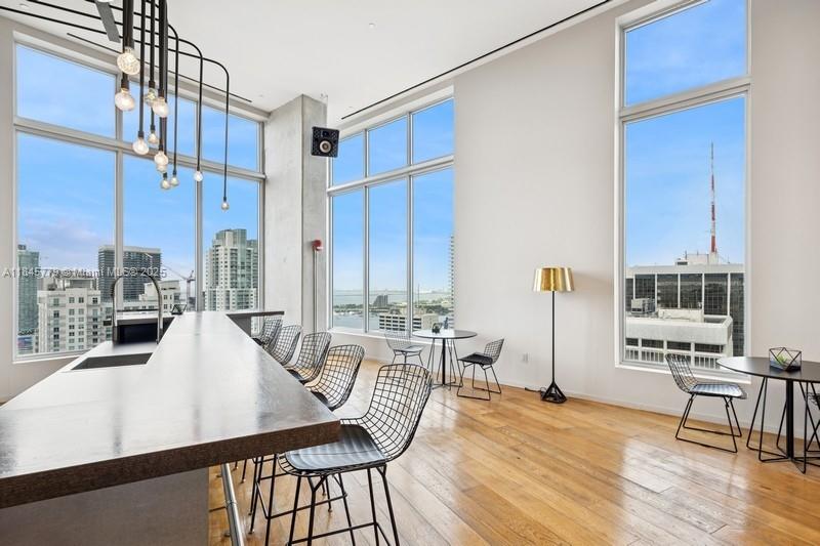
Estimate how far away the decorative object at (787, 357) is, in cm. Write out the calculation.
Endpoints: (768, 357), (801, 357)
Physical span: about 28.3 cm
Apparent span = 801 - 768 = 33 px
Focal length: about 360 px
Depth = focal length * physical span / apparent span = 360 * 28.3 / 33 = 308.7 cm
